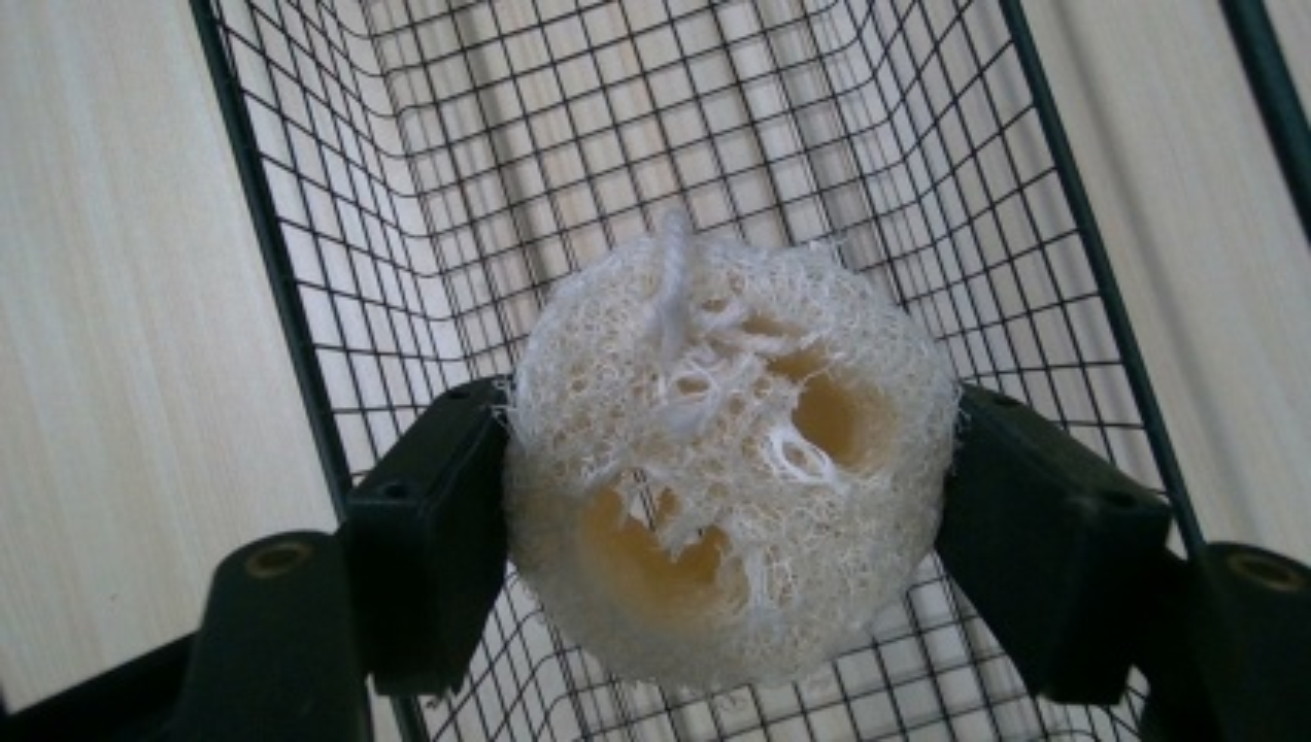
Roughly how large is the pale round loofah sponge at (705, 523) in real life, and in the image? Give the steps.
Real size ≈ 5.0 cm
Endpoints: (663, 680), (780, 251)
Size in pixels = √((780 - 663)² + (680 - 251)²) = 445 px
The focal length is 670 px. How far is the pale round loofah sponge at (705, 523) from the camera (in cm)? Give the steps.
Depth = focal length · real size / size in pixels = 670 · 5.0 / 445 = 7.5 cm
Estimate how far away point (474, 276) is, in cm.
20.6
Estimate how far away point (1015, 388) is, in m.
0.20
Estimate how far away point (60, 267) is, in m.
0.21
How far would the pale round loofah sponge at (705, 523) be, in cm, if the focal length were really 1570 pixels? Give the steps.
Depth = focal length · real size / size in pixels = 1570 · 5.0 / 445 = 17.6 cm
